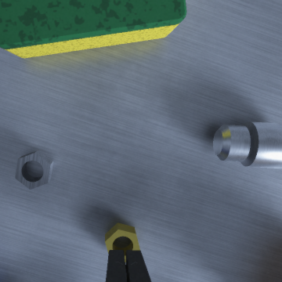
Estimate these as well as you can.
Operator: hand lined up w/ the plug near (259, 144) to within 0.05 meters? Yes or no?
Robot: No
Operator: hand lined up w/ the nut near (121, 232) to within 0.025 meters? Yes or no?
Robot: Yes
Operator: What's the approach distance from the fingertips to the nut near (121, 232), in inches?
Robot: 0.7
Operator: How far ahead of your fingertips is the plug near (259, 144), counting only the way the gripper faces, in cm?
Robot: 0.6
